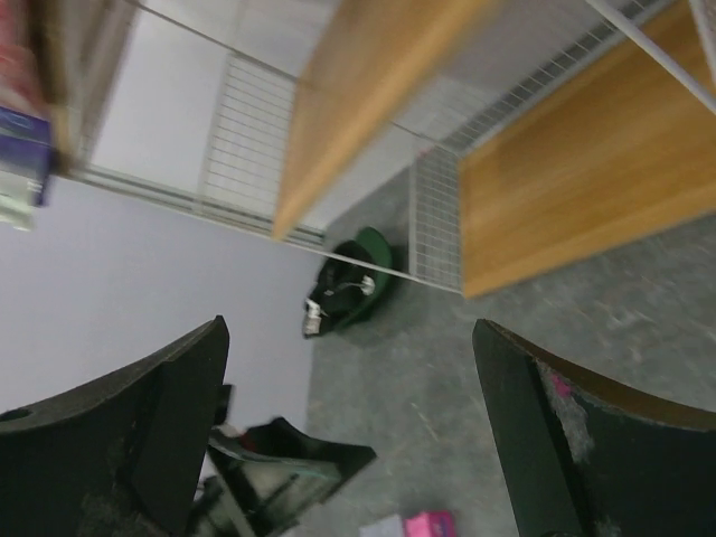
The lateral offset of the pink carton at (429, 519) from the gripper fingertips is 0.08 m right.
The distance from the camera to the pink carton is 0.45 m.
